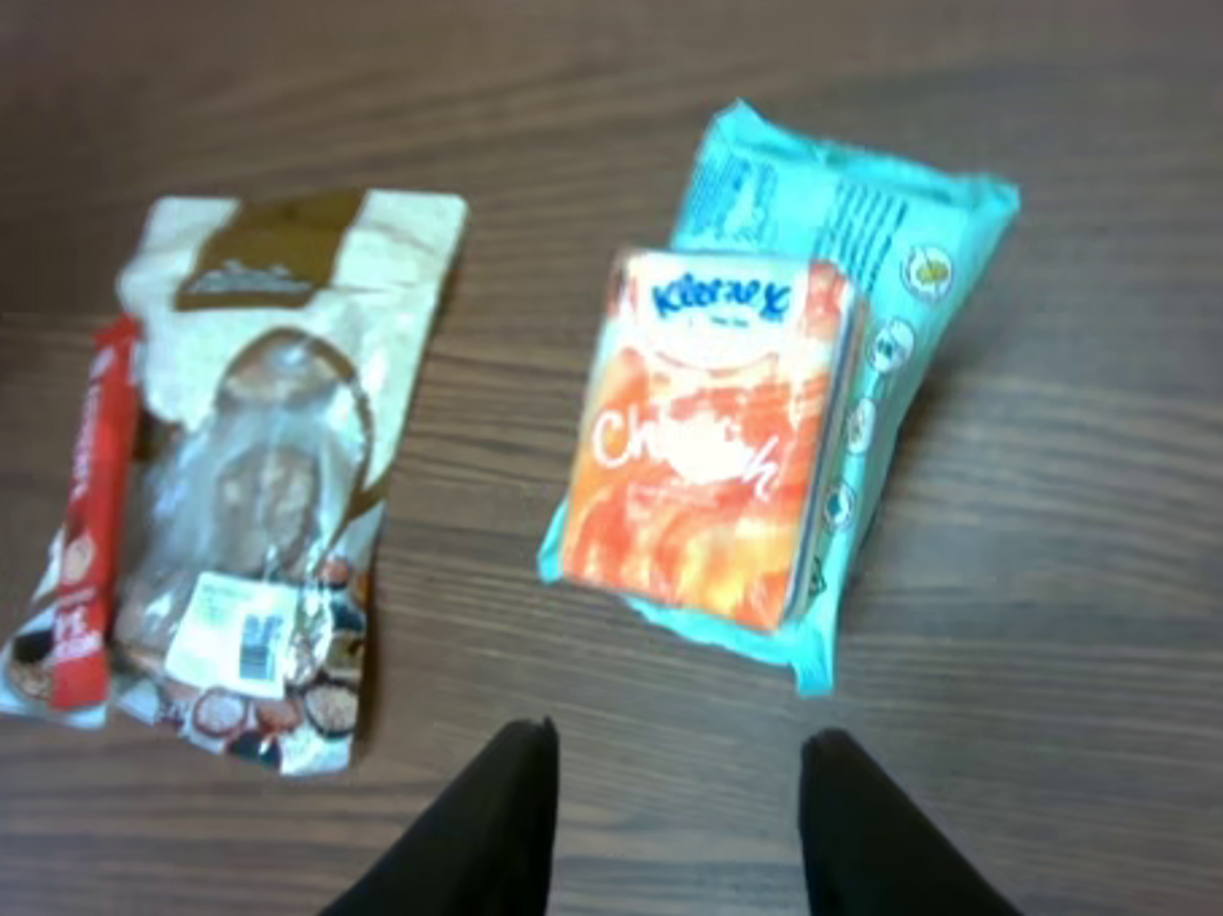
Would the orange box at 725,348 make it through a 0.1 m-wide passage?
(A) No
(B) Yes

B

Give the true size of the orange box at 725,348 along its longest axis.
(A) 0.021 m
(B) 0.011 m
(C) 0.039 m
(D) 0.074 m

D

